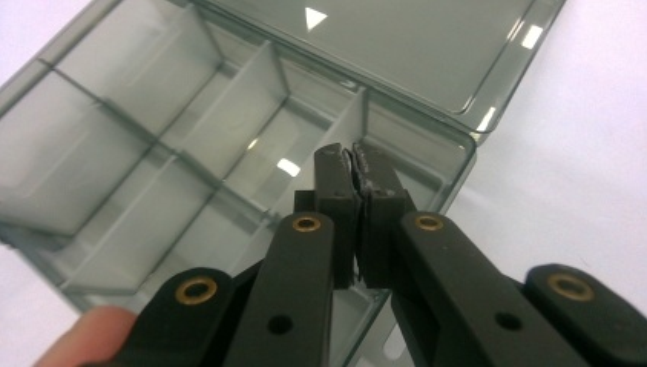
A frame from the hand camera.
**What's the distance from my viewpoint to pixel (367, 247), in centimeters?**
8.2 cm

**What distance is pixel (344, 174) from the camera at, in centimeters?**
9.3 cm

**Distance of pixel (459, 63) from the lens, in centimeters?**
17.7 cm

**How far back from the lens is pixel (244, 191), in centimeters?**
16.8 cm

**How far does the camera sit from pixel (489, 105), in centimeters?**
16.9 cm

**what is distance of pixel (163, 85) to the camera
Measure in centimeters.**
16.8 cm

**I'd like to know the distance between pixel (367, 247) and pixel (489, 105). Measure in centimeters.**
12.7 cm

